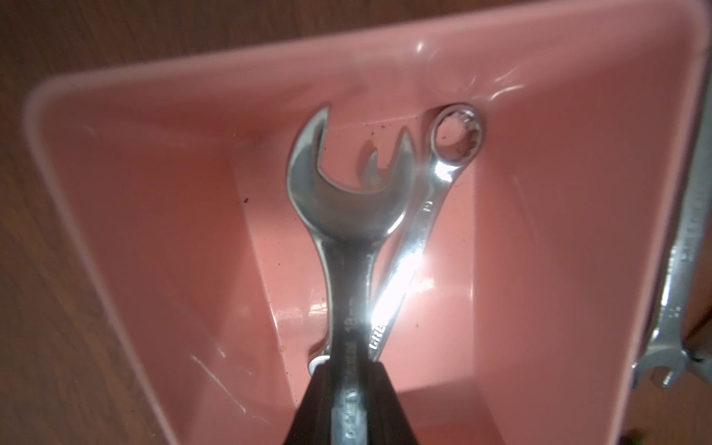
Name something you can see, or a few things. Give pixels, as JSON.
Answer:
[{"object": "ring-ended wrench", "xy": [457, 138]}, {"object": "open-ended wrench", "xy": [343, 201]}, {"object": "box walls", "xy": [154, 193]}]

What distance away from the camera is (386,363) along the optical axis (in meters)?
0.18

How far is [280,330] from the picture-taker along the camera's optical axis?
170 millimetres

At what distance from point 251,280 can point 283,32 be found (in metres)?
0.13

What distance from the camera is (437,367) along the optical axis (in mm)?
184

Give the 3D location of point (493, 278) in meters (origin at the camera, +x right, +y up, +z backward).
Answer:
(0.086, -0.031, -0.152)

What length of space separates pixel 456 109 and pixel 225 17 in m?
0.12

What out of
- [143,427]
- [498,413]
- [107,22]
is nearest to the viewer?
[107,22]

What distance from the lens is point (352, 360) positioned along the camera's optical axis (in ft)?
0.23

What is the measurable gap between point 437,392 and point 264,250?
162mm

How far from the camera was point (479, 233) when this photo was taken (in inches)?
6.07

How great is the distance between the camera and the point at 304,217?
6.9cm

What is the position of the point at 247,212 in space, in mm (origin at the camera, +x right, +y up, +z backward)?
(-62, 6, -146)

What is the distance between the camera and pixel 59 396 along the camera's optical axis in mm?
181

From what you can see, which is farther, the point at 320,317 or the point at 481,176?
the point at 320,317

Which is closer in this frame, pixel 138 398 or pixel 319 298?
pixel 319 298

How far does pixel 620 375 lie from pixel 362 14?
190 mm

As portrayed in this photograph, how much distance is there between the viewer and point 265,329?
15.8 centimetres
